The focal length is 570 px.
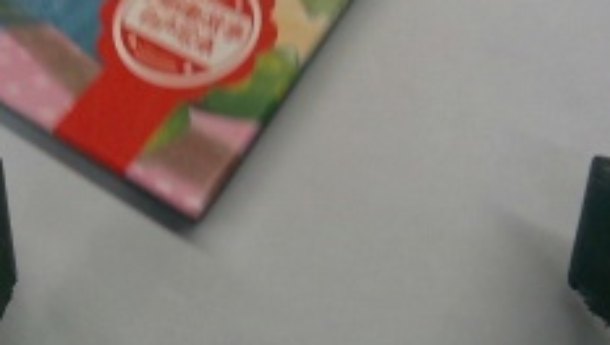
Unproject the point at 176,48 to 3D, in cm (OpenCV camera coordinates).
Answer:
(-2.6, -2.5, 11.2)

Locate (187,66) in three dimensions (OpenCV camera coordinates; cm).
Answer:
(-2.4, -2.1, 11.1)

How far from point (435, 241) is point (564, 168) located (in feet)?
0.097

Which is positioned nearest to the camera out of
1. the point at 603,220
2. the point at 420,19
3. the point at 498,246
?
the point at 603,220

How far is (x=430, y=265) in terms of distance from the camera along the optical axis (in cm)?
10.5

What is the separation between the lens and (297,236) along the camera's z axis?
0.107 m

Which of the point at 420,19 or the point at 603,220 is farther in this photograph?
the point at 420,19

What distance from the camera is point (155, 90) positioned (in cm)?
10.9

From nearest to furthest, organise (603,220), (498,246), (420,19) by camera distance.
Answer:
(603,220) → (498,246) → (420,19)

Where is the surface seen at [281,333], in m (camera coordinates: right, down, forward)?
(-0.004, 0.028, 0.099)

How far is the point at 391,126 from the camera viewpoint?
4.60 inches

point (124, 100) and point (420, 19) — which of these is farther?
point (420, 19)

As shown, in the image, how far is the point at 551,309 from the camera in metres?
0.103

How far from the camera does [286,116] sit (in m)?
0.117

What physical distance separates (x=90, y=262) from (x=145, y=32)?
47 millimetres

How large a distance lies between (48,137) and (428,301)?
0.081 m

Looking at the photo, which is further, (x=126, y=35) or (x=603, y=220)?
(x=126, y=35)

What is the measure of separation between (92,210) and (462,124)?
75 mm

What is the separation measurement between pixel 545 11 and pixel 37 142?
0.373 feet

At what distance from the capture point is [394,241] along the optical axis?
0.107 metres

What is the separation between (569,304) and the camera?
0.104 m

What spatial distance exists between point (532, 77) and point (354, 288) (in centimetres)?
5.9

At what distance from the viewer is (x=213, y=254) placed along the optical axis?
0.342 feet
